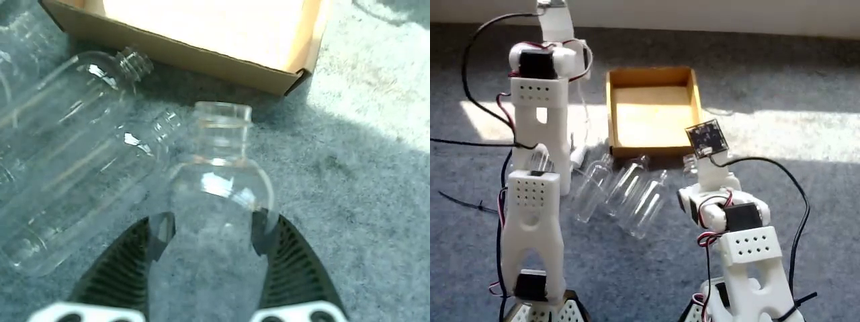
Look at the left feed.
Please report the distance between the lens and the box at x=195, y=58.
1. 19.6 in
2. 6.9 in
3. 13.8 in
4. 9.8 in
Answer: 2
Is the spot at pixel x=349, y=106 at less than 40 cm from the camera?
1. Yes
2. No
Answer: 1
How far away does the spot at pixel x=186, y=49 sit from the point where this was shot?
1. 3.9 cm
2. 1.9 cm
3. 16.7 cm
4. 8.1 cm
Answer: 3
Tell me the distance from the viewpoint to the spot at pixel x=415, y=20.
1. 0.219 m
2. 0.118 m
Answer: 1
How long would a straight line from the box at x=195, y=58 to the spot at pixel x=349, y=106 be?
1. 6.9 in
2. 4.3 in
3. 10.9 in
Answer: 2
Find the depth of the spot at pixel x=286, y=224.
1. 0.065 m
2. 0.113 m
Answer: 2
